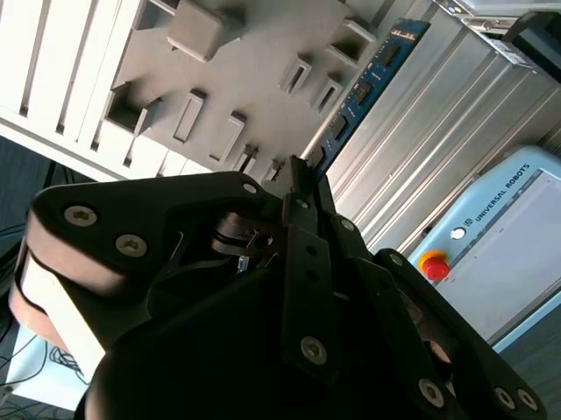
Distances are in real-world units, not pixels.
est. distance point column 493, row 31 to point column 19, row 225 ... 68 inches.
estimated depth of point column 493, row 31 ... 11 inches.
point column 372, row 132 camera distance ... 15 inches.
